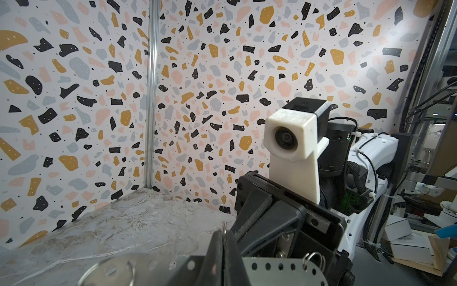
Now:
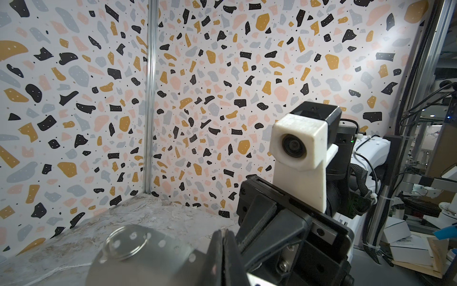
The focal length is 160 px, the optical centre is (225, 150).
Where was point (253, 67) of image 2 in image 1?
[256, 62]
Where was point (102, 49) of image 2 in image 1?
[102, 41]
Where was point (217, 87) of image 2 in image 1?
[219, 82]
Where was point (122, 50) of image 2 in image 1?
[123, 42]
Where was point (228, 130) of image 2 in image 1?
[230, 126]
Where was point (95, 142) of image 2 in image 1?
[96, 135]
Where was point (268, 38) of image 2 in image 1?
[272, 32]
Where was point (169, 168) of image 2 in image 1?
[170, 163]
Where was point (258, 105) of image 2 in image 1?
[261, 100]
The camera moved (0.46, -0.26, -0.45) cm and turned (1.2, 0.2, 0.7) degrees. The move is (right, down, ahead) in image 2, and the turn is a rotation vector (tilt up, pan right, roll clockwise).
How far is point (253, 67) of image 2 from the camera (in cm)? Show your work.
Same point in image 1: (256, 62)
Lens distortion: small, but non-square pixels can throw off triangulation
Depth by eye: about 70.2 cm
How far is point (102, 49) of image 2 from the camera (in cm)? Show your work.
Same point in image 1: (102, 41)
Lens distortion: small, but non-square pixels can throw off triangulation
Depth by eye: about 57.4 cm
